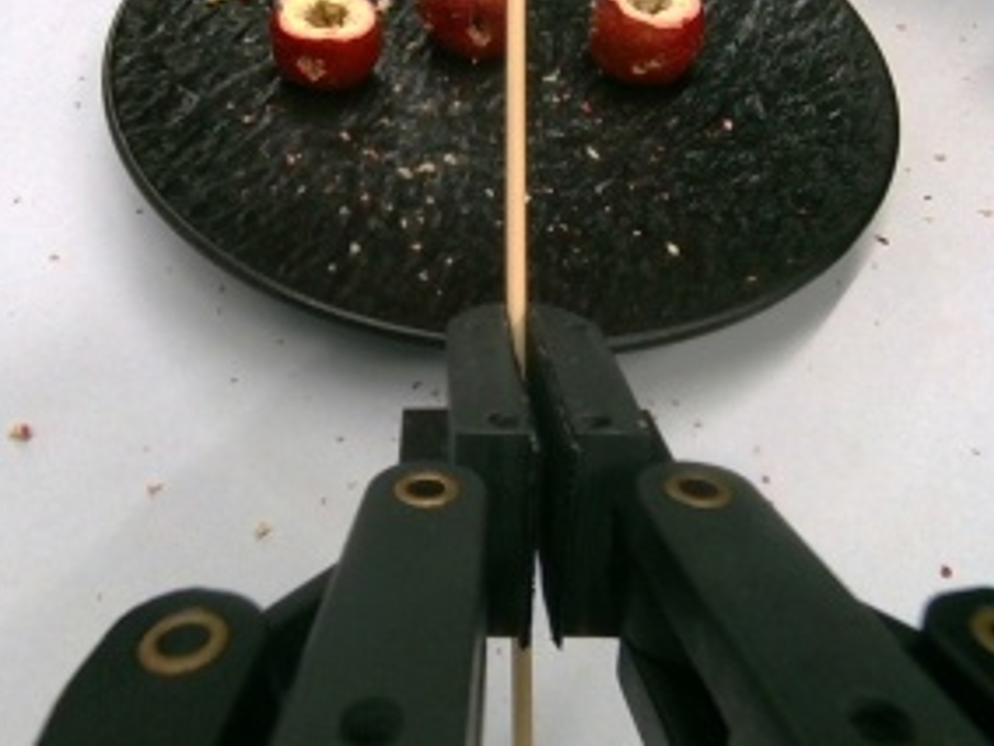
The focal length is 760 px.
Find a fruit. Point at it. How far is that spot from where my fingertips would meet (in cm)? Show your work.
Where the fingertips would meet: at (502, 376), depth ≈ 11.4 cm
Fruit: at (327, 19), depth ≈ 20.8 cm
Ahead = object depth - fingertip depth = 20.8 - 11.4 = 9.4 cm
Right of the fingertips ≈ -4.0 cm
Down from the fingertips ≈ -9.2 cm
Straight-line distance = sqrt(ahead^2 + right^2 + down^2) = sqrt(9.4^2 + (-4.0)^2 + (-9.2)^2) = 13.7 cm
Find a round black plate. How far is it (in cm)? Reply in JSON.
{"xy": [708, 180], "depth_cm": 19.2}
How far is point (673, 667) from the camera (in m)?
0.070
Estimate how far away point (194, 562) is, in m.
0.145
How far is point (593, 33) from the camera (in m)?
0.213
